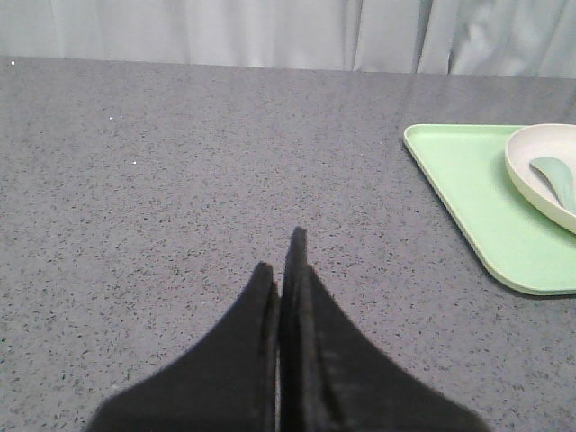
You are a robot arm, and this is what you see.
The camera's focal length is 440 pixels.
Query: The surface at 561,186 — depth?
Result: 45.4 cm
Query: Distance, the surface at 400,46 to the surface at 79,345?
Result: 62.6 cm
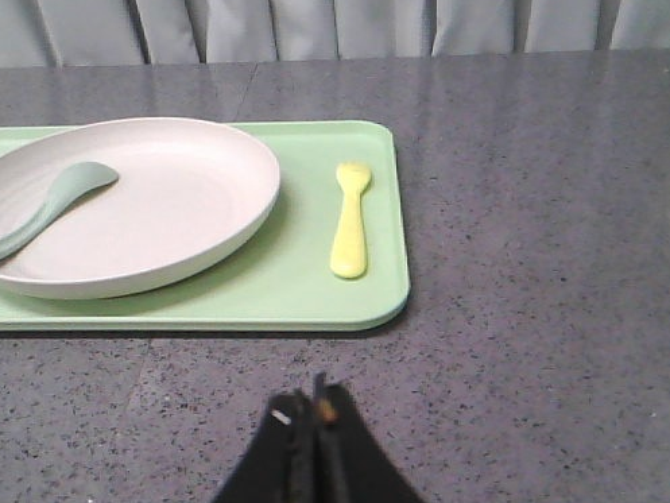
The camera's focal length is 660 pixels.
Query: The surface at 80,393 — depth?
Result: 33.3 cm
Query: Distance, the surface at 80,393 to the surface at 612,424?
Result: 25.8 cm
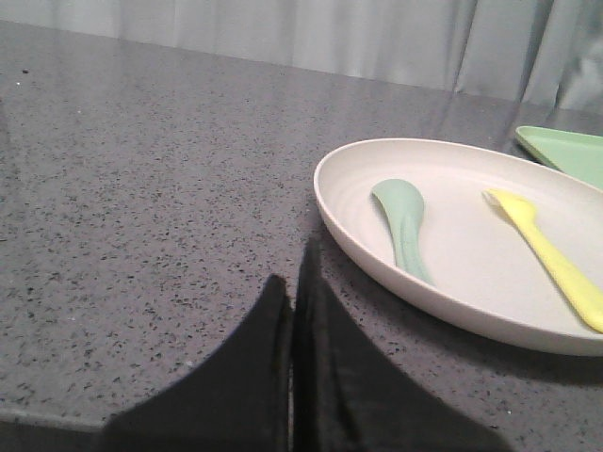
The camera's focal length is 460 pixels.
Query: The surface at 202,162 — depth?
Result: 35.7 cm
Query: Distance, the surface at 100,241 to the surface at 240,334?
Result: 18.7 cm
